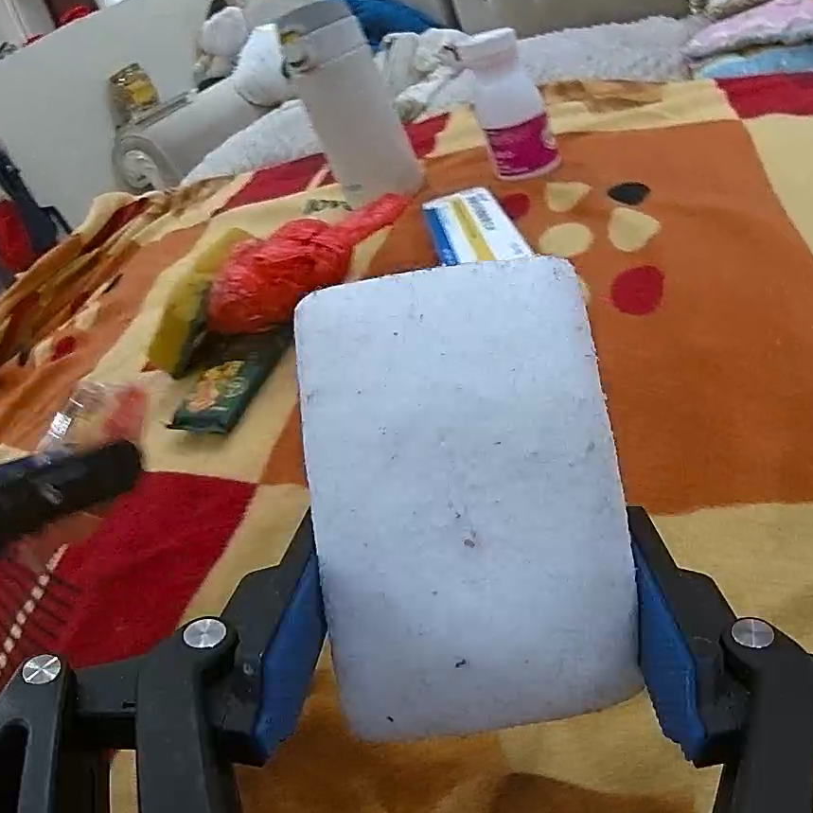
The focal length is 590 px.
The depth of the white foam block at 463,486 is ten centimetres.
The physical width of the white foam block at 463,486 comes out to six centimetres.
